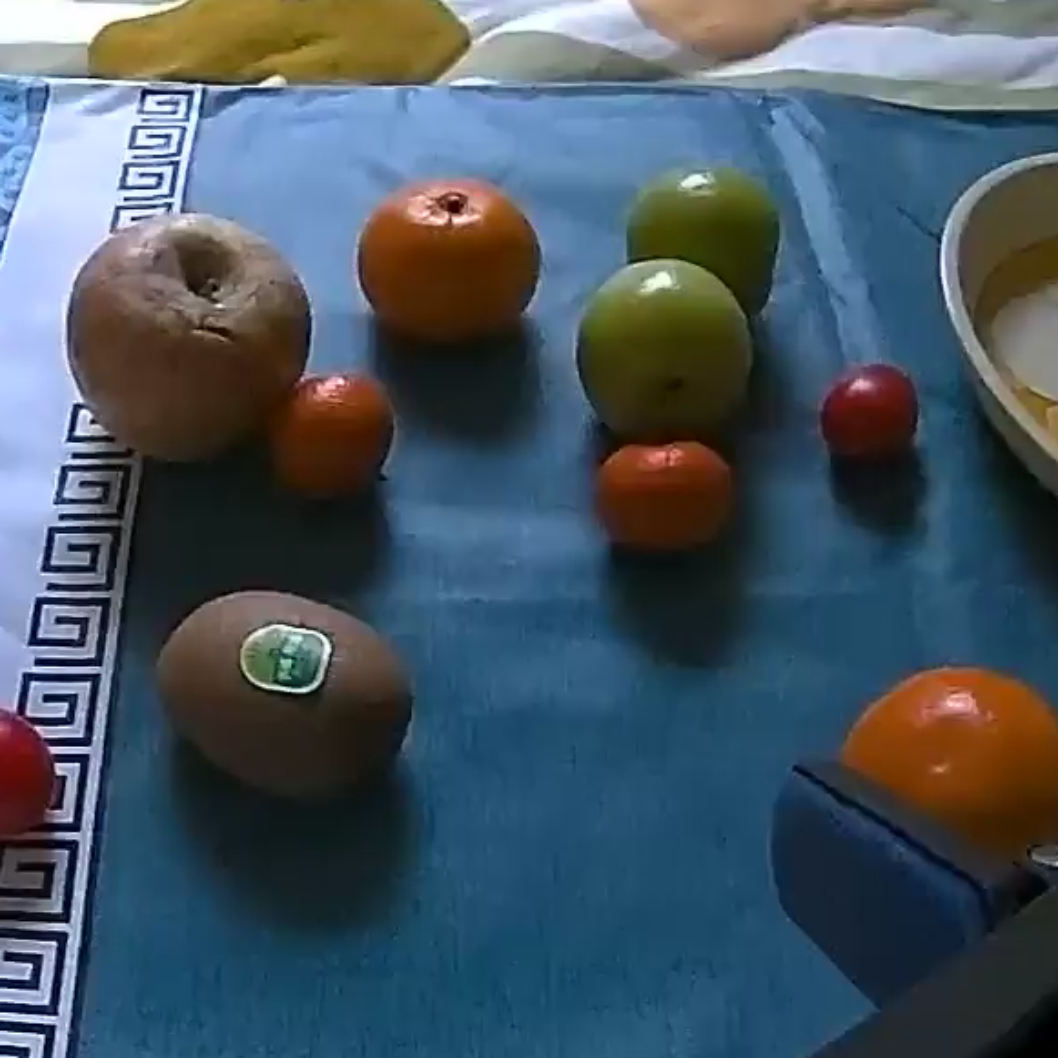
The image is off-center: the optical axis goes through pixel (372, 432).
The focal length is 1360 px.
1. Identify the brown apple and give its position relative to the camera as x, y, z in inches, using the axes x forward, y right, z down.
(14.3, -1.5, -1.4)
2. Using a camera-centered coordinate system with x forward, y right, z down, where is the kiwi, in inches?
(12.4, -0.4, 2.1)
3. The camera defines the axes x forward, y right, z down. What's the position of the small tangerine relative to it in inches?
(14.9, 0.0, -0.4)
